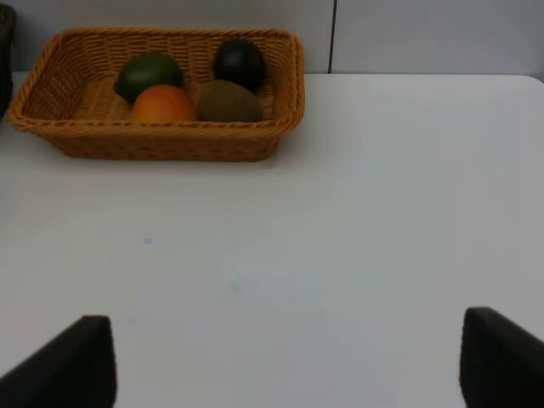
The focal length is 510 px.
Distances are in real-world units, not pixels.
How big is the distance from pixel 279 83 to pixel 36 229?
0.283 m

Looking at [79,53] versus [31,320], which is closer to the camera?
[31,320]

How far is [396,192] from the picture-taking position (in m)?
0.472

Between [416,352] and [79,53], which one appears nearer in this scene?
[416,352]

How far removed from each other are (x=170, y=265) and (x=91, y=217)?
0.311 feet

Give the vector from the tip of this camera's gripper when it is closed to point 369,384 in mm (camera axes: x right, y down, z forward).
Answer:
(61, 88, 225)

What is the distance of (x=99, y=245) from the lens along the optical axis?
1.418ft

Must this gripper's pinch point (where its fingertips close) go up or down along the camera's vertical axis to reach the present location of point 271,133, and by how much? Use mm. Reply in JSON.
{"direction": "up", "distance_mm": 96}

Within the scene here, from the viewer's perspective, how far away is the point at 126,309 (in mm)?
388

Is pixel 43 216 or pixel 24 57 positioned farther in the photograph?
pixel 24 57

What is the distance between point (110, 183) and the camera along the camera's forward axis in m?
0.485

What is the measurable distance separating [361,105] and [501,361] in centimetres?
48.5

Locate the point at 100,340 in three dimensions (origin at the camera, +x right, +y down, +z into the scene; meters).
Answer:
(-0.038, 0.030, 0.116)

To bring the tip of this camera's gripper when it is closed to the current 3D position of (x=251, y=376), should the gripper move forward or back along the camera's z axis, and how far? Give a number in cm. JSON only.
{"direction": "forward", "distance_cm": 23.0}

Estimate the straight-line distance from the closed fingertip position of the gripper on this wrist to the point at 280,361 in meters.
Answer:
0.249

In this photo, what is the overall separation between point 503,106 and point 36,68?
1.604 ft

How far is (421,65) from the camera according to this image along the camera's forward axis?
60.6cm

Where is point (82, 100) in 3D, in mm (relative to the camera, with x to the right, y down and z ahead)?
(-205, -117, 565)

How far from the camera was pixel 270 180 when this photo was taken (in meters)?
0.485

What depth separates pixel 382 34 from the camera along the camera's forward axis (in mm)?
580

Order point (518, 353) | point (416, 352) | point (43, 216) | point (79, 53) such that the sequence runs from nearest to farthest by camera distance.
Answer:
point (518, 353) < point (416, 352) < point (43, 216) < point (79, 53)

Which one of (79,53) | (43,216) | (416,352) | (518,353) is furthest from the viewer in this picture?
(79,53)

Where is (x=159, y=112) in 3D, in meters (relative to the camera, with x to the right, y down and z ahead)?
(-0.102, -0.087, 0.472)

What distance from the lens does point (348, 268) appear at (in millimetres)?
412

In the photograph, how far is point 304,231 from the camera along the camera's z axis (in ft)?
1.444

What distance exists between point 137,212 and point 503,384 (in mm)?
390

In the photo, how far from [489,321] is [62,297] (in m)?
0.354
